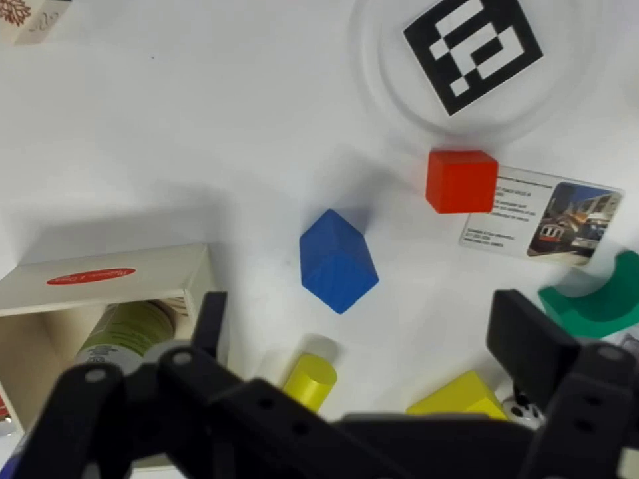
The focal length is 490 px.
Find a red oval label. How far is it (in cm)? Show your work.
Location: (90, 277)
Endpoints: (46, 283), (135, 269)
Span in pixels = √((135 − 46)² + (283 − 269)²) = 90 px
Physical span ≈ 5.5 cm
Distance from the camera = focal length × physical span / span in pixels = 490 × 5.5 / 90 = 29.9 cm
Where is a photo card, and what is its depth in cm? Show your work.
Location: (545, 216)
Endpoints: (532, 257), (549, 174)
Span in pixels = √((549 − 532)² + (257 − 174)²) = 85 px
Physical span ≈ 5.4 cm
Distance from the camera = focal length × physical span / span in pixels = 490 × 5.4 / 85 = 31.1 cm
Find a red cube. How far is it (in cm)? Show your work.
Location: (460, 180)
Endpoints: (461, 213), (462, 149)
Span in pixels = √((462 − 461)² + (213 − 149)²) = 64 px
Physical span ≈ 3.6 cm
Distance from the camera = focal length × physical span / span in pixels = 490 × 3.6 / 64 = 27.6 cm
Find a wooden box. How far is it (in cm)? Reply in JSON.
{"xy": [172, 283], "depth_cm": 27.5}
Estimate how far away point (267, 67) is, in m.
0.273
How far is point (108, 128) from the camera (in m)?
0.293
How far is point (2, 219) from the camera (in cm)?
32.2
